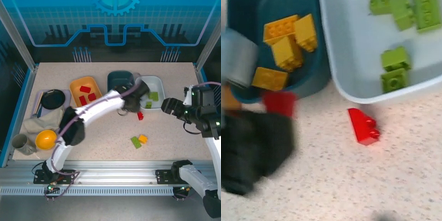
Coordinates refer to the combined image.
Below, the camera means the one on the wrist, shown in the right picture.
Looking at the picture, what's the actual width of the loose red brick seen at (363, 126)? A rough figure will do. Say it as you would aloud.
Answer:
three centimetres
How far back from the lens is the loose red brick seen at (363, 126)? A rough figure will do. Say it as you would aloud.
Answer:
thirty-eight centimetres
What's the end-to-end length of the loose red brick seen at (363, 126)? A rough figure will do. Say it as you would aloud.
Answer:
five centimetres
